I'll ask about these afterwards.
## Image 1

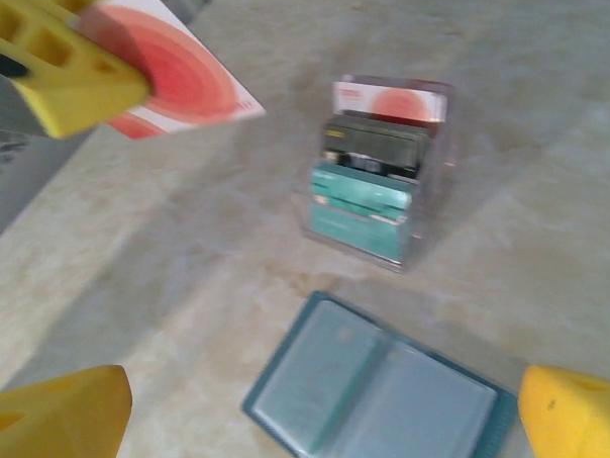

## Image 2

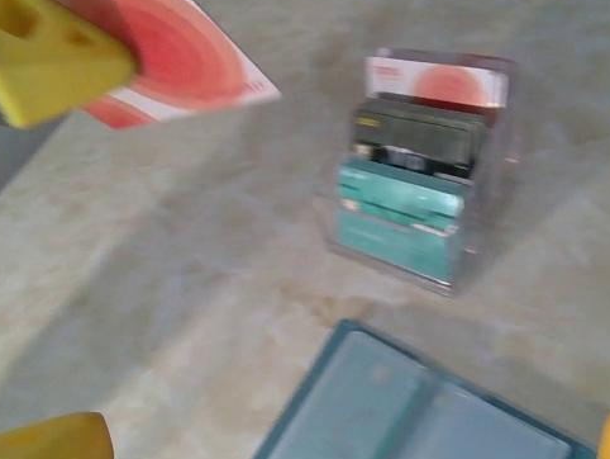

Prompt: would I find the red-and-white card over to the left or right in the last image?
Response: left

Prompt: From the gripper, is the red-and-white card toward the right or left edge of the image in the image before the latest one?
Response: left

